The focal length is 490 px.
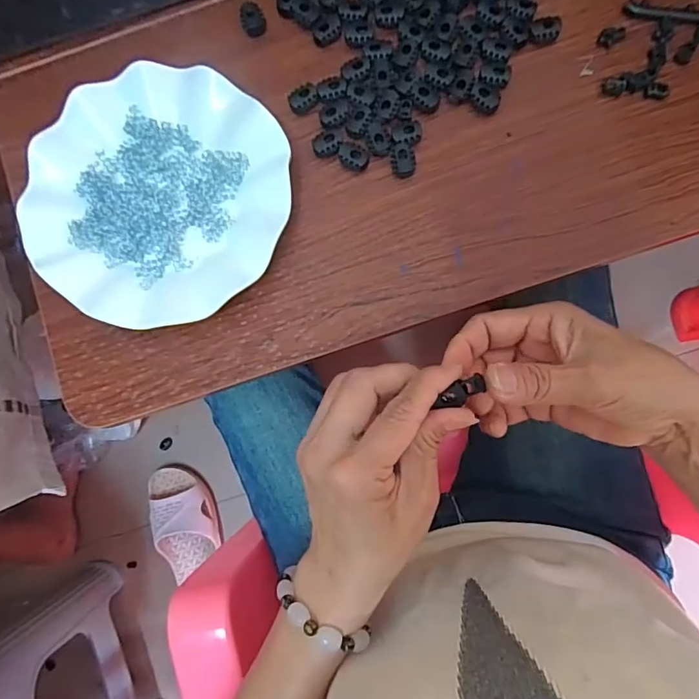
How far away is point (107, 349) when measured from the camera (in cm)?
35.4

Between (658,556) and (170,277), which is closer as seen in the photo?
(170,277)

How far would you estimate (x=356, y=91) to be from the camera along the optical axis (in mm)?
356

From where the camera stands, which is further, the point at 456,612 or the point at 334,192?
the point at 334,192

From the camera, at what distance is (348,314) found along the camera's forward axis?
0.35m

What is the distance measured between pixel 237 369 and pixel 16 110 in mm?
273

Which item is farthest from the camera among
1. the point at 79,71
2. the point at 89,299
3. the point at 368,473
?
the point at 79,71

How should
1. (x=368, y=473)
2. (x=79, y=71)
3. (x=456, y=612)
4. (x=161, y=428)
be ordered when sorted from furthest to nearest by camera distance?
(x=161, y=428) → (x=79, y=71) → (x=456, y=612) → (x=368, y=473)

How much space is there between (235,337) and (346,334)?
0.261 ft

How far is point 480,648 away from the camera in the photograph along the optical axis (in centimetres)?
21.8

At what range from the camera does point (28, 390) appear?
0.50 m

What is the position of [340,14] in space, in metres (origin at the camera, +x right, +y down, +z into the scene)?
(-0.006, -0.243, 0.365)

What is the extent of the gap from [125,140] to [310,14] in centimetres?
16.3

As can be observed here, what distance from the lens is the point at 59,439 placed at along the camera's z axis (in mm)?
796

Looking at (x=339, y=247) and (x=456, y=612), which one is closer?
(x=456, y=612)

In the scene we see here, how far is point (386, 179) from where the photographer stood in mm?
356

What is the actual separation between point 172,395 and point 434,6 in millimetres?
337

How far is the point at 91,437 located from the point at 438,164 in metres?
0.73

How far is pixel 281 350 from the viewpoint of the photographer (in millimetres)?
348

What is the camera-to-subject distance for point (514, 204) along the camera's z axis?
1.123 feet

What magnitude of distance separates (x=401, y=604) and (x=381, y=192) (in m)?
0.28

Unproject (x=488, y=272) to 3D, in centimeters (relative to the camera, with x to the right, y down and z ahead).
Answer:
(9.7, -5.3, 33.9)

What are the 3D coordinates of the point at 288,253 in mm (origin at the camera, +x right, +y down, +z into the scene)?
(-44, -69, 356)
